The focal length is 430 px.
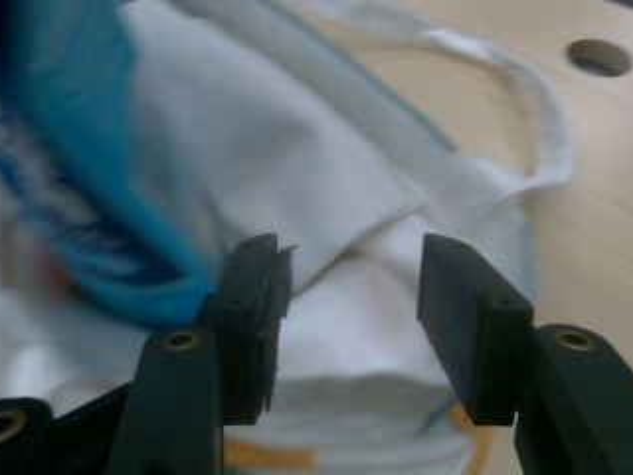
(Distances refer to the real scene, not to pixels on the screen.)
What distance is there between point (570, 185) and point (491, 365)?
24.0 centimetres

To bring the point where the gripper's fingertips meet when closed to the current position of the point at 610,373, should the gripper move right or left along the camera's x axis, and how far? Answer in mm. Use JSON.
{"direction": "right", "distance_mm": 34}

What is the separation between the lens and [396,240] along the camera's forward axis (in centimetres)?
23.0

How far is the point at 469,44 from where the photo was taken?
33.9 cm

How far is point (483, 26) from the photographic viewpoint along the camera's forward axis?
35.5 centimetres

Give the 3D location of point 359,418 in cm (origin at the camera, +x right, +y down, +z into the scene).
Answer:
(1.9, 8.1, 19.3)

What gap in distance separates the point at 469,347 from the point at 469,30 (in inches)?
13.80

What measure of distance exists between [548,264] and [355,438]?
14.4 centimetres

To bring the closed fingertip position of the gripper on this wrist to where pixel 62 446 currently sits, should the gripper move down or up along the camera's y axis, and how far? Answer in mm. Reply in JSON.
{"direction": "down", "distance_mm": 23}

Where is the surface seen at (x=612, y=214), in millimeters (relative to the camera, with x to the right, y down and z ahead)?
(175, -14, 256)

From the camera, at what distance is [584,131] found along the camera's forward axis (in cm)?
29.1

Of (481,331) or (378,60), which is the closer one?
(481,331)

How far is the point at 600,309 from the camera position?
0.227 m

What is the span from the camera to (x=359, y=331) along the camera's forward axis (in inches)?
8.01

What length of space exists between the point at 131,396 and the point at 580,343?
67mm

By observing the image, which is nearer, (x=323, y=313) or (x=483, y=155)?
(x=323, y=313)

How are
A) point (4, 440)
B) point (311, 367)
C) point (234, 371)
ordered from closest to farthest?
point (4, 440), point (234, 371), point (311, 367)

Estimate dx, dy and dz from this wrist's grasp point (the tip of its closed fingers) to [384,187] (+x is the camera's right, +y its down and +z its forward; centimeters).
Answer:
(3.1, -3.4, 12.7)

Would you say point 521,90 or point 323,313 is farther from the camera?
point 521,90

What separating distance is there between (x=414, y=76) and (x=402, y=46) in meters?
0.037

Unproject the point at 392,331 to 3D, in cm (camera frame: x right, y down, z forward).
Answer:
(3.6, 4.4, 20.4)

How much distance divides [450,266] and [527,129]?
25.2cm

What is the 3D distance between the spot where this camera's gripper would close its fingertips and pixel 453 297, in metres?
0.035

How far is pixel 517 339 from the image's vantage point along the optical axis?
7.2 centimetres

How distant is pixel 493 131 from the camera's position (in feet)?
0.970

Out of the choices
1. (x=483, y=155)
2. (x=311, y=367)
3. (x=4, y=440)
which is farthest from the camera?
(x=483, y=155)

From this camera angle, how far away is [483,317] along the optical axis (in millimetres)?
72
